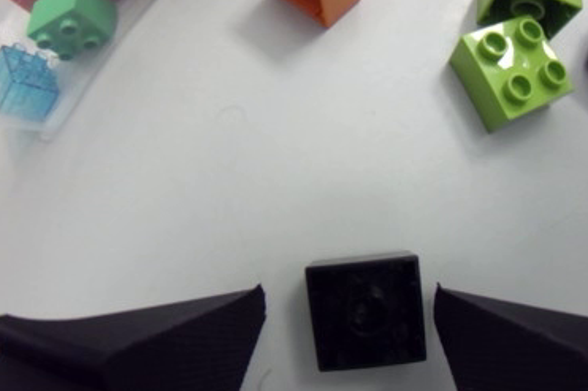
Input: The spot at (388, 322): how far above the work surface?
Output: 0.9 in
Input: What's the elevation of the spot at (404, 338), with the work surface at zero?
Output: 0.9 in
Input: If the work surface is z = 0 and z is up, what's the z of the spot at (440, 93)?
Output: 0.0 in
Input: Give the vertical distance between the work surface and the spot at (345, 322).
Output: 0.9 in
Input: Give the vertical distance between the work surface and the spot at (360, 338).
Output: 0.9 in
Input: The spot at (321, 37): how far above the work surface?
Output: 0.0 in
